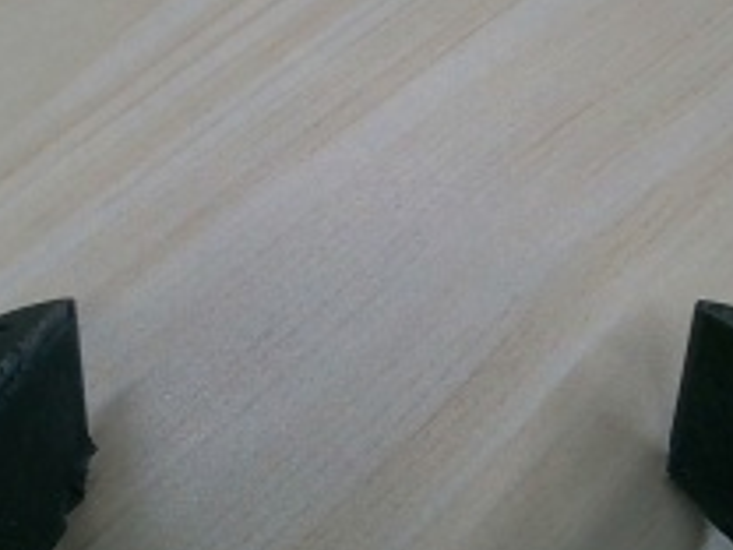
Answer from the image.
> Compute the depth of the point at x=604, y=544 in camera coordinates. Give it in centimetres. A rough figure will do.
It's 10 centimetres away.
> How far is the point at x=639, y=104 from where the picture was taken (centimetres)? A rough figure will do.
14 centimetres or so.
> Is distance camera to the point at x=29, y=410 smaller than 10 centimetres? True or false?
true
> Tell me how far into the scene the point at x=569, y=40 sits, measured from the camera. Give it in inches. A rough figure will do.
6 inches from the camera.
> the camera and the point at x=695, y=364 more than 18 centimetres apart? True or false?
false
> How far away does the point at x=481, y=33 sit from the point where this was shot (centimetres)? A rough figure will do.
The depth is 15 centimetres.
